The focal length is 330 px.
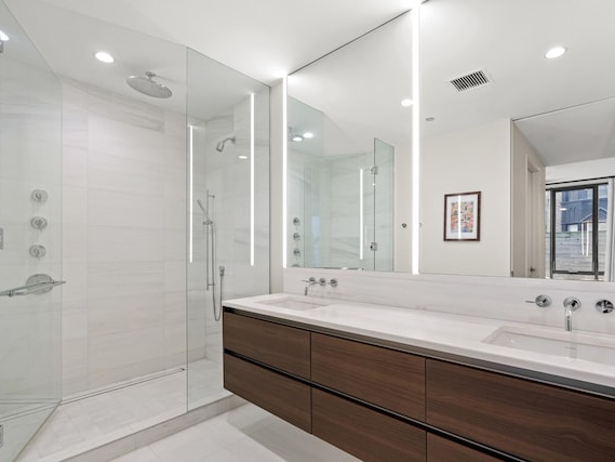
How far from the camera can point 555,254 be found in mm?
1441

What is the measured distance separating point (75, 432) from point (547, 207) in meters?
3.05

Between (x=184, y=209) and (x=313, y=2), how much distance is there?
2303 millimetres

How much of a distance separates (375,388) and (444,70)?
169 cm

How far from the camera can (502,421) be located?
102 cm

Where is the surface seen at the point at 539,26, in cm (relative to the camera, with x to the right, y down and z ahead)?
(107, -94, 147)

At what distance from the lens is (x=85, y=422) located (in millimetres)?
2322

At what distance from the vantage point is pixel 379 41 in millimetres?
2053

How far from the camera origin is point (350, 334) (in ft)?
4.90

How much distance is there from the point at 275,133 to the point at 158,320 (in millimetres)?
2054

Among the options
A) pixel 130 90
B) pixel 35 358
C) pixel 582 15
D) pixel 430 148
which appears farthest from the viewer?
pixel 130 90

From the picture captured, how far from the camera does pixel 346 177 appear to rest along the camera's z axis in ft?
7.76

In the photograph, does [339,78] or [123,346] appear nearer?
[339,78]

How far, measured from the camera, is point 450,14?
5.70ft

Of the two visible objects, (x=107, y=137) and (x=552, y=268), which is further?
(x=107, y=137)

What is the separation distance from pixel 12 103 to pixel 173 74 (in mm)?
1046

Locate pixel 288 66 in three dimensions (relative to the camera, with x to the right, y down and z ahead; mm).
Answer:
(-143, -1250, 2519)

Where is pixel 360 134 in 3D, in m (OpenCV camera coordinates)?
(0.37, -0.67, 2.27)

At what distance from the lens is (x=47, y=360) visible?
2.39 meters

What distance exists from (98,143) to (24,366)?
69.9 inches

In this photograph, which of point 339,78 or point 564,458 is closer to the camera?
point 564,458

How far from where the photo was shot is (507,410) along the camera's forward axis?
1016 millimetres

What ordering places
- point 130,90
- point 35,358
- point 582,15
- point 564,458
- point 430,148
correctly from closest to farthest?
point 564,458
point 582,15
point 430,148
point 35,358
point 130,90
